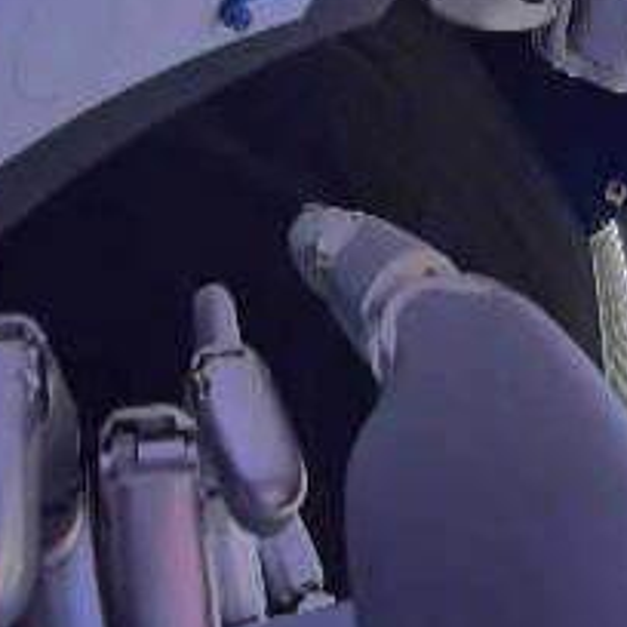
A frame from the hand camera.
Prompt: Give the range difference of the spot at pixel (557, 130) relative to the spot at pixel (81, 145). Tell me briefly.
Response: It's 2.26 meters deeper.

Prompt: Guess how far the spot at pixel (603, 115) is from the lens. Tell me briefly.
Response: It's roughly 2.38 meters from the lens.

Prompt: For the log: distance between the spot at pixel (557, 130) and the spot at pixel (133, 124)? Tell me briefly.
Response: Best guess: 3.03 meters.

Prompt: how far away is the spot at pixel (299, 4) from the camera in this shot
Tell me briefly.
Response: 0.39 meters from the camera.

